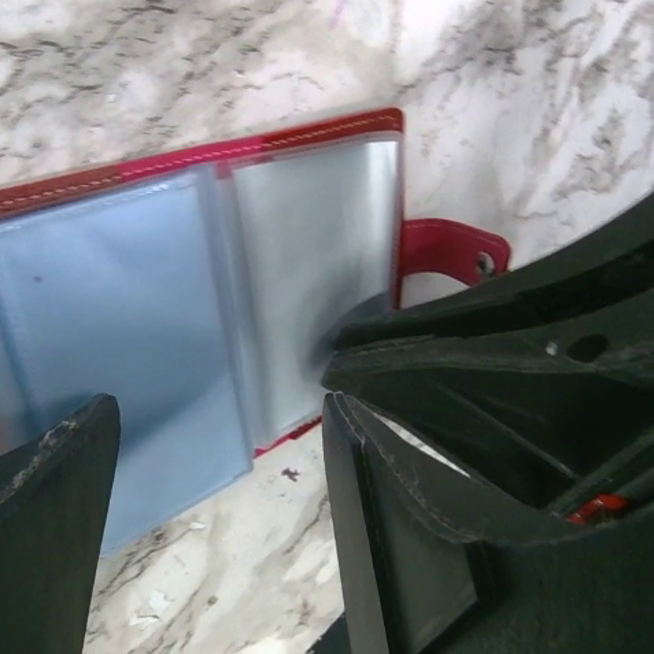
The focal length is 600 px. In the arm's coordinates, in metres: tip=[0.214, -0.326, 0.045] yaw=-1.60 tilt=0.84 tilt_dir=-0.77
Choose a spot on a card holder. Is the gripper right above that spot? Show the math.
Card holder: pixel (144, 313)
Spot straight below the gripper: (182, 383)
Error right in the image ~ -0.011 m
Error up in the image ~ 0.022 m
Image right, in the arm's axes = (cos(yaw), sin(yaw)) = (cos(-1.60), sin(-1.60)) = (-0.029, -1.000)
Image up, in the arm's axes = (-sin(yaw), cos(yaw)) = (1.000, -0.029)
Move = error right * image right + error up * image up = -0.011 * (-0.029, -1.000) + 0.022 * (1.000, -0.029) = (0.022, 0.010) m
Target = tip + move = (0.214, -0.326) + (0.022, 0.010) = (0.236, -0.316) m
Length of the move = sqrt(0.022**2 + 0.010**2) = 0.024 m
Lined up (within 0.02 m)? 0.024 >= 0.02, so no
